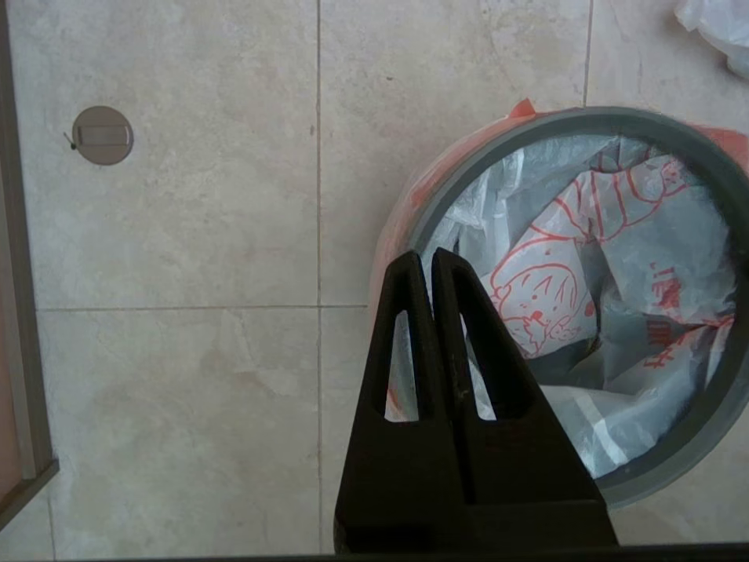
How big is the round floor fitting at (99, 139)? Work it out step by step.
Real size: about 6.0 cm
Opposite edges: (85, 158), (120, 112)
Size in the image = sqrt((120 - 85)^2 + (158 - 112)^2) = 58 px
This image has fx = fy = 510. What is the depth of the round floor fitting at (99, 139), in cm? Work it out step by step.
Distance = focal length * real size / size in the image = 510 * 6.0 / 58 = 52.8 cm
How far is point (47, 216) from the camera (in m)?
0.538
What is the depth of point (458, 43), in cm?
58.1
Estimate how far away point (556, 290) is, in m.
0.365
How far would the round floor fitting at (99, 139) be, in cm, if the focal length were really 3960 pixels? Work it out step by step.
Distance = focal length * real size / size in the image = 3960 * 6.0 / 58 = 409.7 cm
